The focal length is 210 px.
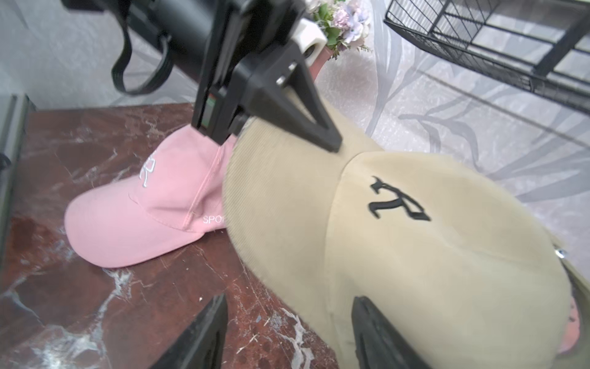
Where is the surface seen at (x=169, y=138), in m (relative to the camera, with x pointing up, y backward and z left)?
(0.064, -0.301, 0.172)

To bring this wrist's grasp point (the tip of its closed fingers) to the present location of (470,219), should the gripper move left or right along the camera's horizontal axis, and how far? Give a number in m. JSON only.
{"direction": "right", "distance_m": 0.132}

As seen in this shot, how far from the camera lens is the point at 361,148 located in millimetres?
184

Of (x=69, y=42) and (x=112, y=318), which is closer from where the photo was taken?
(x=112, y=318)

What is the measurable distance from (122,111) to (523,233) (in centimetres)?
70.9

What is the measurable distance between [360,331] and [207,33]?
6.27 inches

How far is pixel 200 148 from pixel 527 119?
576 mm

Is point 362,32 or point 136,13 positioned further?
point 362,32

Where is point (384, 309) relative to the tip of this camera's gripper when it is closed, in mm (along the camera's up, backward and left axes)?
(-11, -16, -51)

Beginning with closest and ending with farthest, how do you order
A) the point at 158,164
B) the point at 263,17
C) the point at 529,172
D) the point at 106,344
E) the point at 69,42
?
the point at 263,17 < the point at 106,344 < the point at 158,164 < the point at 529,172 < the point at 69,42

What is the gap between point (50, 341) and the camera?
0.211 m

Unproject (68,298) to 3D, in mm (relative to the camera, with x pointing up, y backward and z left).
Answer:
(-121, -238, 253)

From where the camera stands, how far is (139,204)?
29.1 cm

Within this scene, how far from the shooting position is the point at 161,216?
290 millimetres

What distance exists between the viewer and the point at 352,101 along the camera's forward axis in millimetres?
650

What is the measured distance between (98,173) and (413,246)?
18.96 inches

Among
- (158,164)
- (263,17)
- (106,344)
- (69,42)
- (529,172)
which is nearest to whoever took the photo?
(263,17)

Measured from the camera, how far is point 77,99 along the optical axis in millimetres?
524

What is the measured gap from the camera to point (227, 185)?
124 mm

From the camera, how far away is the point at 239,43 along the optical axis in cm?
11.1

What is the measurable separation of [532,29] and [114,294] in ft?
2.400

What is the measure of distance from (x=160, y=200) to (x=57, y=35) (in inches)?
19.27

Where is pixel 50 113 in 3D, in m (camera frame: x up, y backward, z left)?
(0.146, -0.449, 0.516)

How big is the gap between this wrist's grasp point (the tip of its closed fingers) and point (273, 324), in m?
0.205

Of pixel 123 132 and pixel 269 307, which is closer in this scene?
pixel 269 307

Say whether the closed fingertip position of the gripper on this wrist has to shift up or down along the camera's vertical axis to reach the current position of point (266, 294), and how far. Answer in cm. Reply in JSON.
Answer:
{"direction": "down", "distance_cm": 9.0}

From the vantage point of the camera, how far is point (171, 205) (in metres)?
0.284
